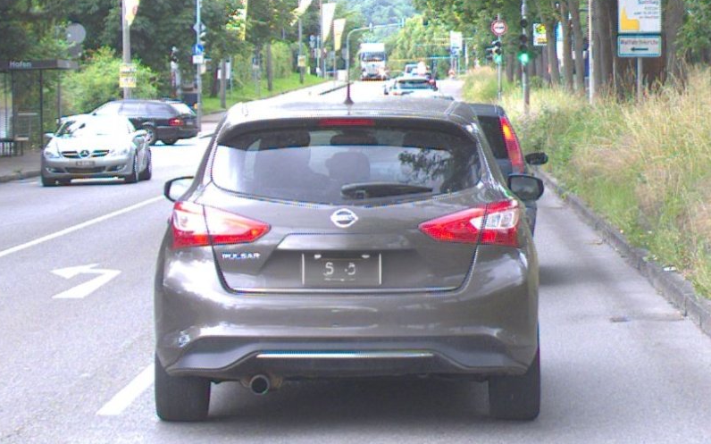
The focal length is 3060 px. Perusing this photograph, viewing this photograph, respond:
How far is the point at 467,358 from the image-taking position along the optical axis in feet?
43.3

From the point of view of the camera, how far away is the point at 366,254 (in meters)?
13.2

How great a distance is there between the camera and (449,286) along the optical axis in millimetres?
13253

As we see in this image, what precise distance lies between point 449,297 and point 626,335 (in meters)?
6.39

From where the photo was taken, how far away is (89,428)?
13.8 meters

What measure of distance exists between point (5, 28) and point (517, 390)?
56982mm

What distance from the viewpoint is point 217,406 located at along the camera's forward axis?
13630mm

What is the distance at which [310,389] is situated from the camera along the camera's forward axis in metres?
13.7

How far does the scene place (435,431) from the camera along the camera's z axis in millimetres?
13881

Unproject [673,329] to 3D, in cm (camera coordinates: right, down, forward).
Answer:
(207, 69, 1990)

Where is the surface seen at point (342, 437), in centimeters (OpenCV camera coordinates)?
(-6, 94, 1352)

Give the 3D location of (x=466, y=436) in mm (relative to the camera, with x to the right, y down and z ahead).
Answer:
(494, 949, 13664)

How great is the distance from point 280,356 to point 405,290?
0.61 metres

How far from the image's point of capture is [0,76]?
76157 millimetres

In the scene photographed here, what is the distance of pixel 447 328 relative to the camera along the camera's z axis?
43.1 ft
